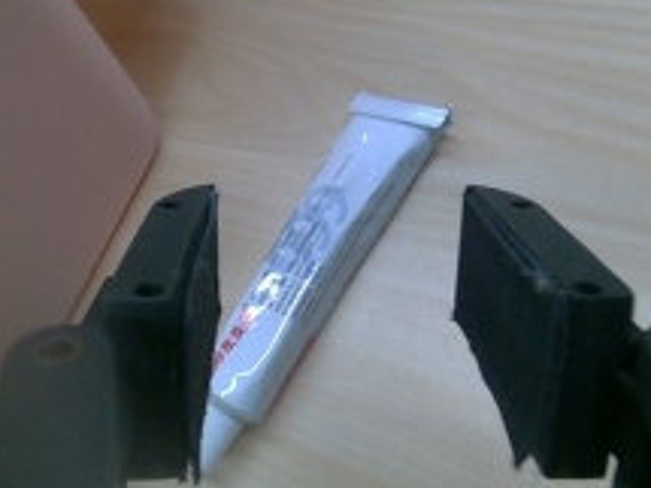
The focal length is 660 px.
Q: Quick one: depth of the tube located at [322, 271] (millimeters)? Digits only.
A: 190
Q: Quick one: depth of point [392, 283] (millimeters)? Digits only.
A: 201
Q: Quick one: depth of point [640, 410] (millimeters)? Digits only.
A: 72
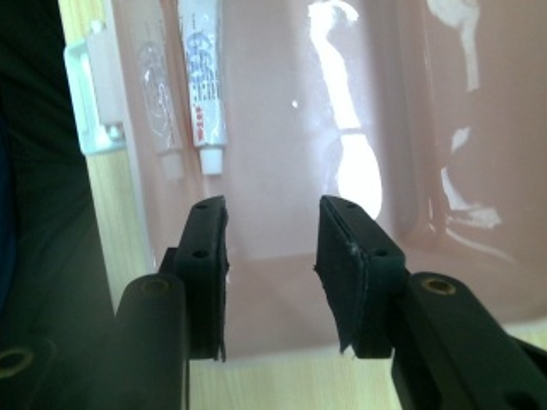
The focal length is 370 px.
Q: Quick one: depth of the white latch located at [91, 94] (millimeters)? Digits only.
A: 136
Q: Quick one: depth of the small white tube located at [204, 84] (millimeters)? Digits only.
A: 234
Q: Quick one: depth of the box floor located at [289, 128] (millimeters)? Digits only.
A: 251
